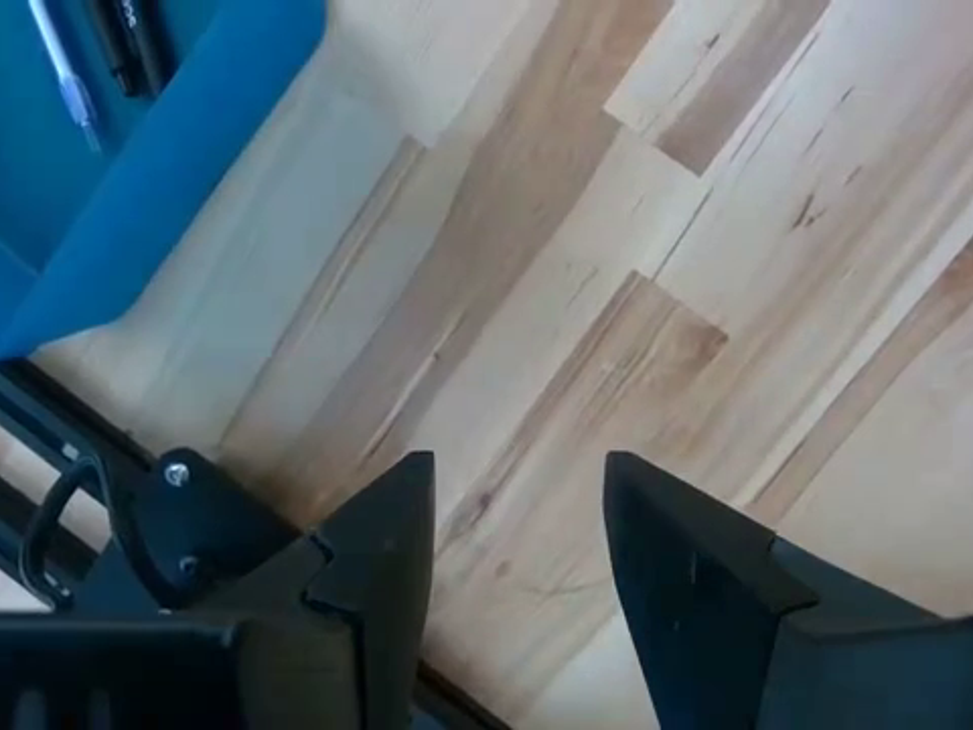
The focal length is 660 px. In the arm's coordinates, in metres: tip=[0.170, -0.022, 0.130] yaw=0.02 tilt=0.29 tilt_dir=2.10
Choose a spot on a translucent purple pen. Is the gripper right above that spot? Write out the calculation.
Translucent purple pen: at (76, 98)
Spot straight below the gripper: (554, 384)
Gap right in the picture: about -0.192 m
Gap up in the picture: about 0.116 m
Picture right, in the arm's axes = (cos(yaw), sin(yaw)) = (cos(0.02), sin(0.02)) = (1.000, 0.020)
Picture up, in the arm's axes = (-sin(yaw), cos(yaw)) = (-0.020, 1.000)
Move = gap right * picture right + gap up * picture up = -0.192 * (1.000, 0.020) + 0.116 * (-0.020, 1.000) = (-0.194, 0.112) m
Goal = tip + move = (0.170, -0.022) + (-0.194, 0.112) = (-0.024, 0.090) m
Length of the move = sqrt((-0.194)^2 + 0.112^2) = 0.224 m
Lined up (within 0.02 m)? 0.224 >= 0.02, so no
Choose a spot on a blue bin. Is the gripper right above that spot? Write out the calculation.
Blue bin: at (5, 240)
Spot straight below the gripper: (554, 384)
Gap right in the picture: about -0.237 m
Gap up in the picture: about 0.061 m
Picture right, in the arm's axes = (cos(yaw), sin(yaw)) = (cos(0.02), sin(0.02)) = (1.000, 0.020)
Picture up, in the arm's axes = (-sin(yaw), cos(yaw)) = (-0.020, 1.000)
Move = gap right * picture right + gap up * picture up = -0.237 * (1.000, 0.020) + 0.061 * (-0.020, 1.000) = (-0.238, 0.056) m
Goal = tip + move = (0.170, -0.022) + (-0.238, 0.056) = (-0.068, 0.034) m
Length of the move = sqrt((-0.238)^2 + 0.056^2) = 0.244 m
Lined up (within 0.02 m)? 0.244 >= 0.02, so no
